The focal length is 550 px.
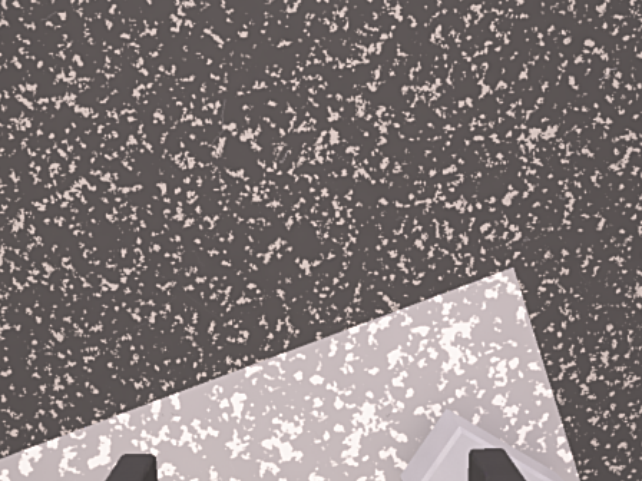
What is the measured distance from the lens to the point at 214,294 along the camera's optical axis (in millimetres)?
197

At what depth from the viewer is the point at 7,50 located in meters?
0.185

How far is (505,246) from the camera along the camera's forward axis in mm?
202

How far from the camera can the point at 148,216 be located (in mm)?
193

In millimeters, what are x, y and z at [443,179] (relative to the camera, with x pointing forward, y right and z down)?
(198, 43, -21)

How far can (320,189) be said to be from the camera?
196mm

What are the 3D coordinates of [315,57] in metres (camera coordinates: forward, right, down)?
(0.192, -0.002, -0.061)

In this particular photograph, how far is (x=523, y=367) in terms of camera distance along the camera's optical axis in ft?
0.680

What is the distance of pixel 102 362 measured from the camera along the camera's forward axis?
0.197 metres

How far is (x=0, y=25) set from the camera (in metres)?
0.184
